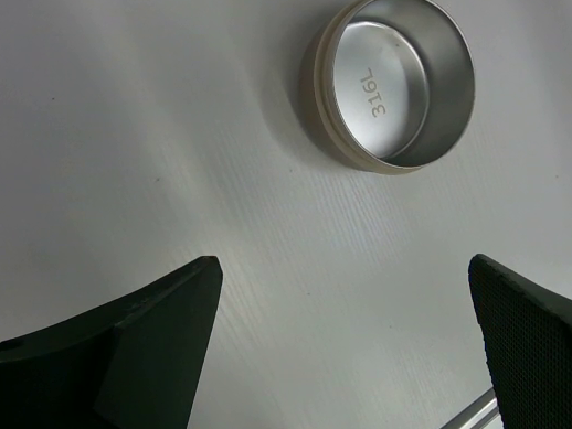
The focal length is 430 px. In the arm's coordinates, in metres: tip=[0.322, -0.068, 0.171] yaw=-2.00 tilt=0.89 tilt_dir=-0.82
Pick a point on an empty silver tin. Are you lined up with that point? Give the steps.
Empty silver tin: at (393, 78)
Spot straight below the gripper: (247, 226)
Gap right in the image: about 0.110 m
Gap up in the image: about 0.105 m
Image right, in the arm's axes = (cos(yaw), sin(yaw)) = (cos(-2.00), sin(-2.00)) = (-0.416, -0.909)
Image up, in the arm's axes = (-sin(yaw), cos(yaw)) = (0.909, -0.416)
Move = gap right * image right + gap up * image up = 0.110 * (-0.416, -0.909) + 0.105 * (0.909, -0.416) = (0.050, -0.144) m
Target = tip + move = (0.322, -0.068) + (0.050, -0.144) = (0.372, -0.212) m
Length of the move = sqrt(0.050^2 + (-0.144)^2) = 0.152 m
Lined up (within 0.02 m)? 0.152 >= 0.02, so no
